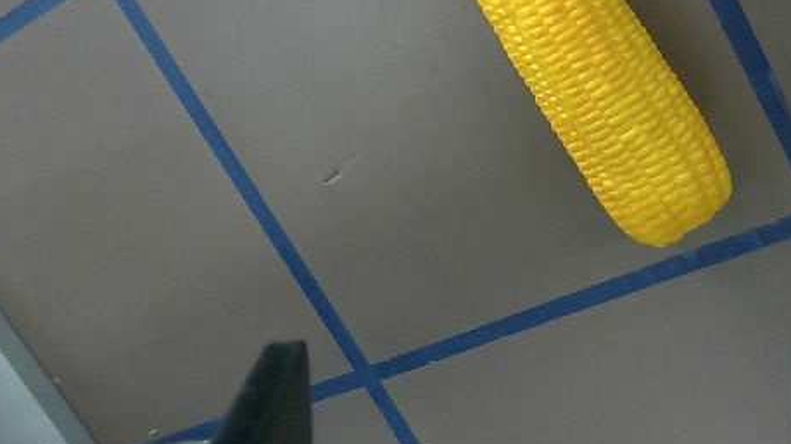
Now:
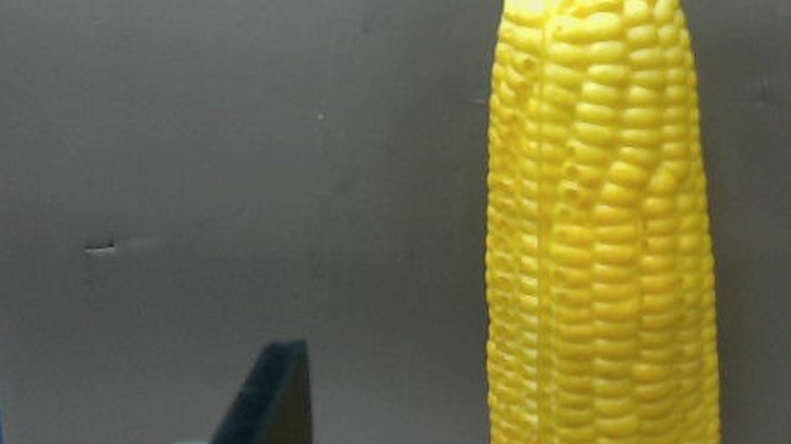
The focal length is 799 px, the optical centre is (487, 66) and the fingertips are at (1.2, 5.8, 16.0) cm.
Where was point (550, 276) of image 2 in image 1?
[528, 38]
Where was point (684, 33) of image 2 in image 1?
out of view
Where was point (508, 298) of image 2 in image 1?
[521, 64]
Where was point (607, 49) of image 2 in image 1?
out of view
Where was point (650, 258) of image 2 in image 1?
[569, 1]
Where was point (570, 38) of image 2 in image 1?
out of view
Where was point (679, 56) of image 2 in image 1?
out of view
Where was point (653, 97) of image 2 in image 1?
out of view
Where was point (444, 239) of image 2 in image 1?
[496, 68]
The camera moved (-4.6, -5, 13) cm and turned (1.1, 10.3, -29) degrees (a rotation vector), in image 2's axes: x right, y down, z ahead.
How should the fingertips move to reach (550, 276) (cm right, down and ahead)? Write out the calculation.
In image 1: (528, 38)
Lens distortion: small
Corrected for the turn = (528, 38) rotated by (-1.1, -10.3, 29) degrees = (395, 40)
Parallax in y = 40 − 276 = -236 px
Pixels from centre = 40 − 66 = -26 px
Depth = (focal length × move down − pixels from centre × move ahead) ÷ parallax = (799 × (-5) − (-26) × 13) ÷ (-236) = (-3995 − (-338)) ÷ (-236) = -3657 ÷ (-236) = 15.5 cm
Right of the camera = (x − centre x) × depth ÷ focal length = (550 − 487) × 15.5 ÷ 799 = 1.2 cm
Down from the camera = (y − centre y) × depth ÷ focal length = (276 − 66) × 15.5 ÷ 799 = 4.1 cm
From the fingertips = (right, down, depth) − fingertips = (1.2, 4.1, 15.5) − (1.2, 5.8, 16.0) = (0.0, -1.7, -0.5) cm
Is that point where the fingertips would close? no
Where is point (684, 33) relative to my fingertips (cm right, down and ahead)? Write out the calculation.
In image 1: out of view, so can't triangulate
Depth ≈ 16.0 cm
Right of the camera = (x − centre x) × depth ÷ focal length = (684 − 487) × 16.0 ÷ 799 = 3.9 cm
Down from the camera = (y − centre y) × depth ÷ focal length = (33 − 66) × 16.0 ÷ 799 = -0.7 cm
From the fingertips = (right, down, depth) − fingertips = (3.9, -0.7, 16.0) − (1.2, 5.8, 16.0) = (2.7, -6.5, 0.0) cm
Is that point where the fingertips would close? no
